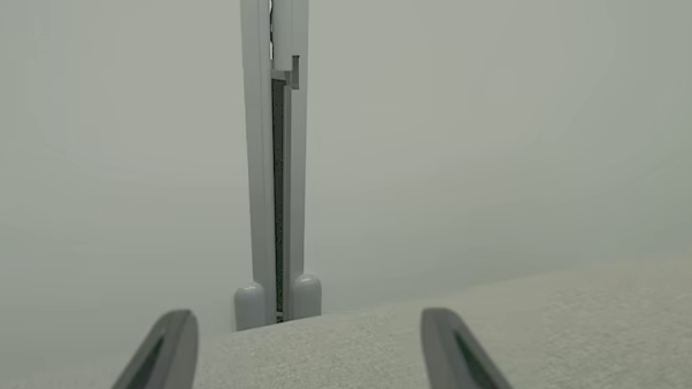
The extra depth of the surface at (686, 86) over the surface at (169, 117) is twenty-eight centimetres.
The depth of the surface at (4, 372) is fifty-nine centimetres.
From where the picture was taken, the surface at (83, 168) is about fifty-eight centimetres away.
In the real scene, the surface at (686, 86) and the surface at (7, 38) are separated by eighty-nine centimetres, point to point.
